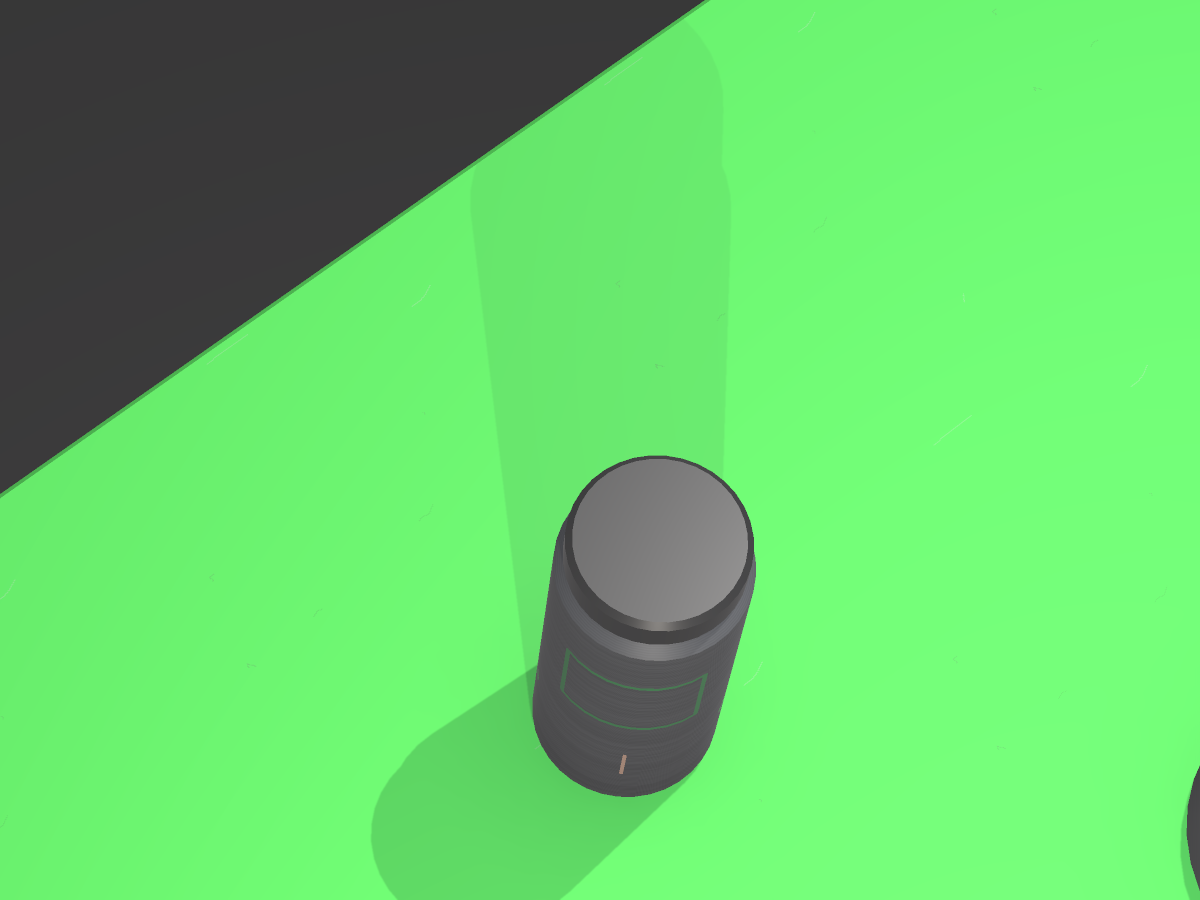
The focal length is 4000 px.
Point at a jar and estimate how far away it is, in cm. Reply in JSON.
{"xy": [642, 624], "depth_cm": 115.1}
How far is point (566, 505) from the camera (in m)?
1.327
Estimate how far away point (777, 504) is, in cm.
133.2
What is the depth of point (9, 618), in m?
1.298
